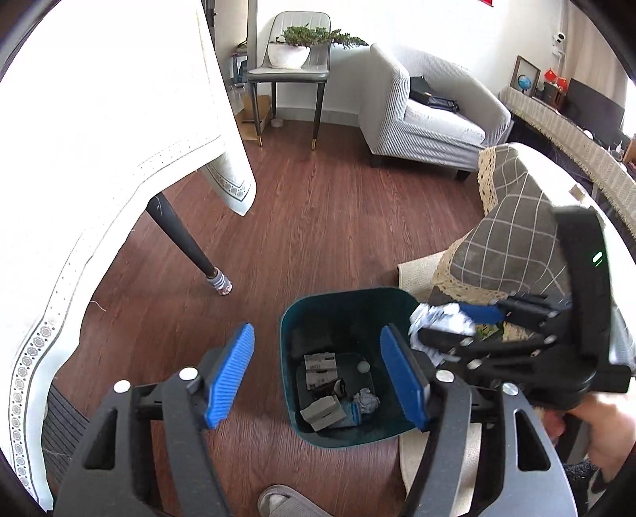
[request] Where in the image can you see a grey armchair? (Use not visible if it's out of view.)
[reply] (x=429, y=119)
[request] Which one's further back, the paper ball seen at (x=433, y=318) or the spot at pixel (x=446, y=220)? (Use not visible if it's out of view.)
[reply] The spot at pixel (x=446, y=220).
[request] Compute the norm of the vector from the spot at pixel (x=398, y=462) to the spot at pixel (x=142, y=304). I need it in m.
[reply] About 0.828 meters.
